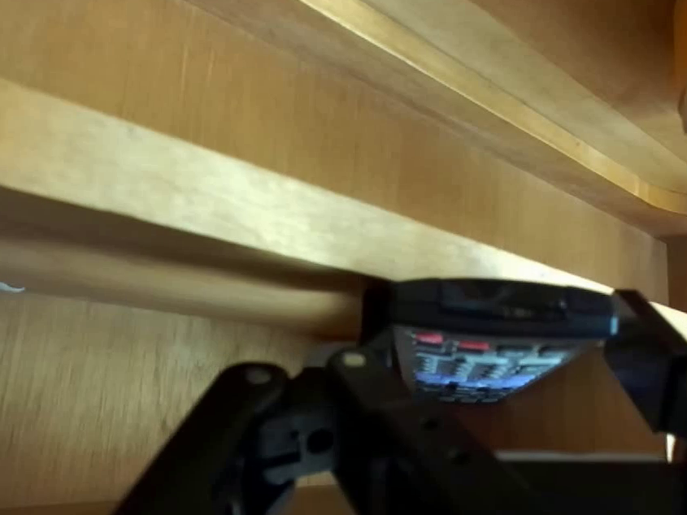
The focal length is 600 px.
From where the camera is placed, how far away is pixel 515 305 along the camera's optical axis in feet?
0.396

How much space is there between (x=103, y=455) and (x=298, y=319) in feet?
0.295

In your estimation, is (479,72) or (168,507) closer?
(168,507)

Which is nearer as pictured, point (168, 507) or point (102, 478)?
point (168, 507)

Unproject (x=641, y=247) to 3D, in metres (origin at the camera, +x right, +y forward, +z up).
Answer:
(0.290, 0.560, 0.010)

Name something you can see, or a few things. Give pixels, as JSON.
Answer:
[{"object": "black remote control", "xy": [484, 363]}]

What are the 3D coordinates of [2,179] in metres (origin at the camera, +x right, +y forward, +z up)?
(-0.053, 0.098, 0.012)

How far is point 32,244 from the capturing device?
0.457 feet

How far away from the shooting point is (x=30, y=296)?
0.741 feet

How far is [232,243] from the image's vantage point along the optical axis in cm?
12.3

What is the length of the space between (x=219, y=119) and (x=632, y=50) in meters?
0.220

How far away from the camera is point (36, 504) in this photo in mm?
223

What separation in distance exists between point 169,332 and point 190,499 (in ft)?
0.588

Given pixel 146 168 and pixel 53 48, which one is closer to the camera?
pixel 146 168

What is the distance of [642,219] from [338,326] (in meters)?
0.396

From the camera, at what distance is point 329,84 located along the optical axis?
327 mm

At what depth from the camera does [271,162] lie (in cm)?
30.0

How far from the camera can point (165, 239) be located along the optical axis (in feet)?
0.409
